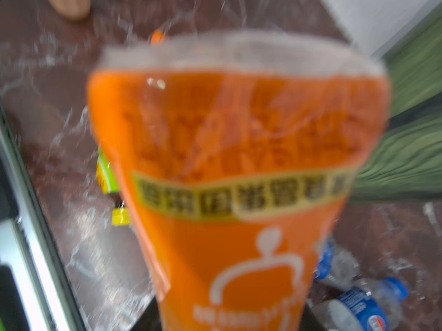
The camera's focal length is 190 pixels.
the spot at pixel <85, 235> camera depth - 9.8 in
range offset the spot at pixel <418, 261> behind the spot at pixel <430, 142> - 6.9 in
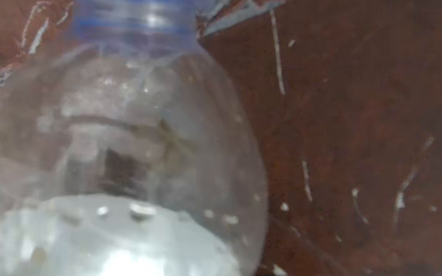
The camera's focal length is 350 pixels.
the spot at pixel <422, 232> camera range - 4.4 in
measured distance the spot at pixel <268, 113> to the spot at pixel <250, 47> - 0.7 in
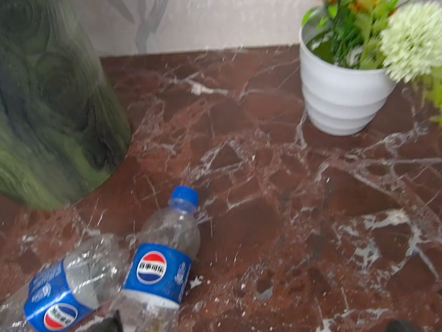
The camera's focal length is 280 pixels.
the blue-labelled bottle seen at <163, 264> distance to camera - 10.5 in
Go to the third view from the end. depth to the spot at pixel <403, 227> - 14.5 in
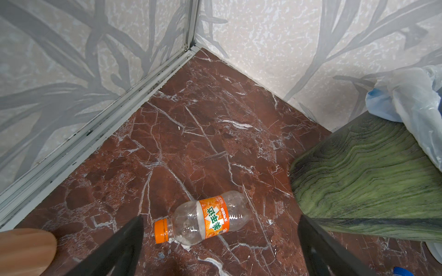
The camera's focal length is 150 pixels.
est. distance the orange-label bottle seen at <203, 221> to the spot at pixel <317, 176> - 9.5 in
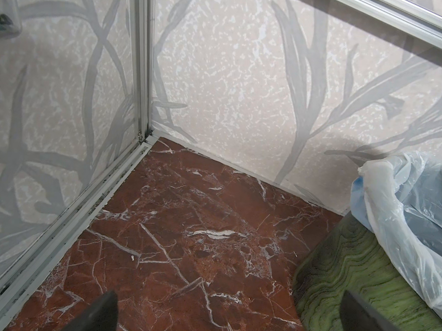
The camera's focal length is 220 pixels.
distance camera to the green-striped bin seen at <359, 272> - 10.4 in
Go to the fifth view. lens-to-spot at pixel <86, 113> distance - 16.9 in
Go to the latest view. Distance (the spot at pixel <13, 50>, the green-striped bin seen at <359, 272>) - 19.1 in
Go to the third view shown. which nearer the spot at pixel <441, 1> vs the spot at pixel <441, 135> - the spot at pixel <441, 135>
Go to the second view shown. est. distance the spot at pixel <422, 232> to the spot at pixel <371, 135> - 1.0 in
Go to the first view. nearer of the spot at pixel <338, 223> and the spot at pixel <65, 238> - the spot at pixel <65, 238>
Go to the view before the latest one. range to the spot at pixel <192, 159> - 13.4 in
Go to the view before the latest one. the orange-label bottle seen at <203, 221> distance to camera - 9.6 in
